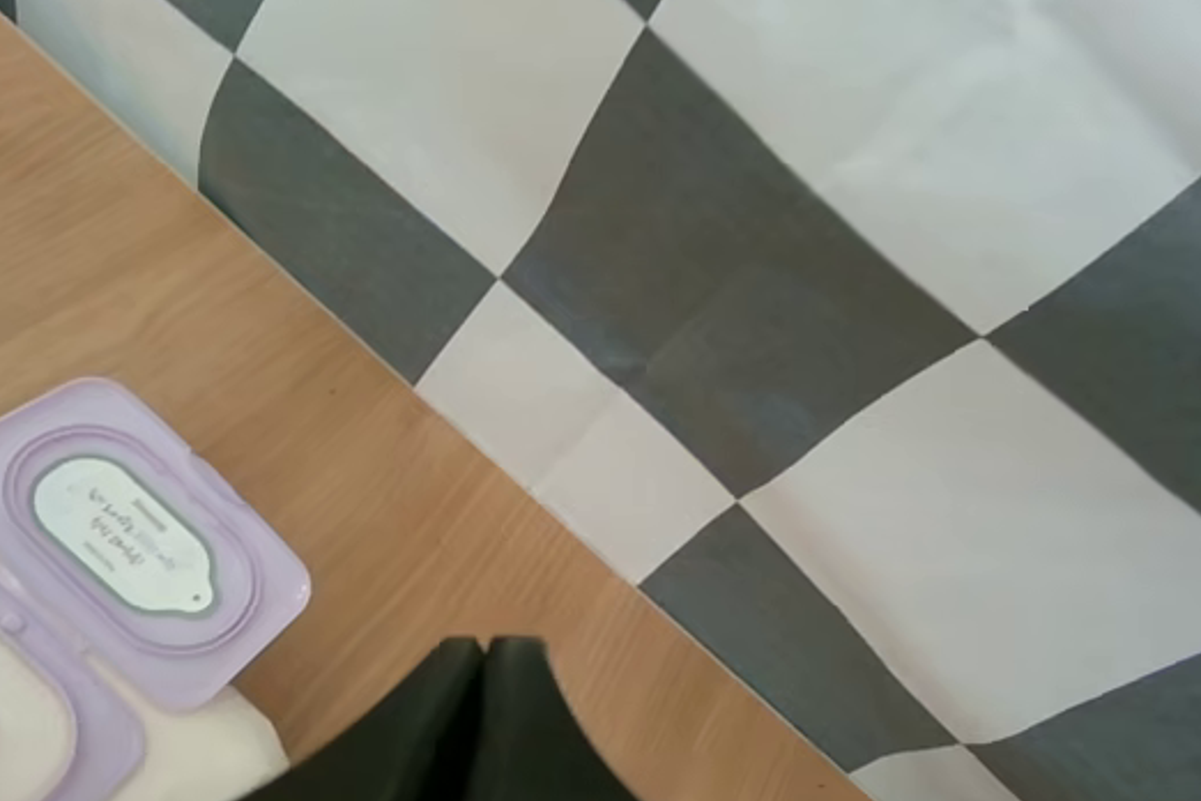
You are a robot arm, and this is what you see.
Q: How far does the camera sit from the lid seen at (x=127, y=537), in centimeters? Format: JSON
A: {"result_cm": 28.6}
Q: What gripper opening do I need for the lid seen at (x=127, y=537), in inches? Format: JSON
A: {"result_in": 2.6}
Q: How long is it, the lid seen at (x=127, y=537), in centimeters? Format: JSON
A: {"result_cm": 10.8}
